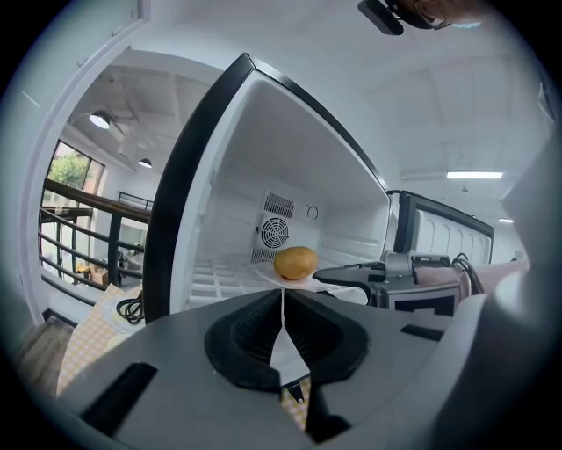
**From this vantage point, how far off is pixel x=359, y=232, in centimetres? A rough figure will do.**
Approximately 33 cm

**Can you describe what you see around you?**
I'm looking into an open white compartment with a dark rim, like a small fridge or cooler, with a round fan vent on its inner wall and a yellowish-brown, potato-like item inside. Another gripper device reaches in from the right. To the left there are dark railings, a window and a checked cloth on a surface.

**How far is pixel x=175, y=272 from me, looking through this camera, in centimetres? A rough figure will do.**
Approximately 8 cm

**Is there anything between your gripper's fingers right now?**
No, my gripper doesn't appear to be holding anything.

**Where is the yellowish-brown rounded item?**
Inside the open white compartment, near the fan vent

**Depth estimate for the food seen at x=296, y=262, please. (in centimetres) A rough figure will do.**
Approximately 23 cm

